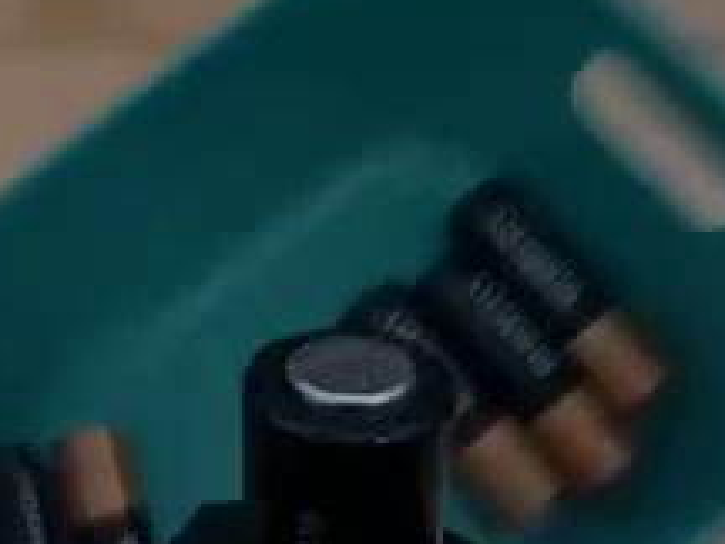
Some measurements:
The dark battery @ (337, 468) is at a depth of 2.7 in.
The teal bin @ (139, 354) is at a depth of 7.9 in.
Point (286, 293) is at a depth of 8.2 in.
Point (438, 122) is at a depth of 8.3 in.
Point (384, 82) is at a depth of 7.8 in.
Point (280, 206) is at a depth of 8.2 in.
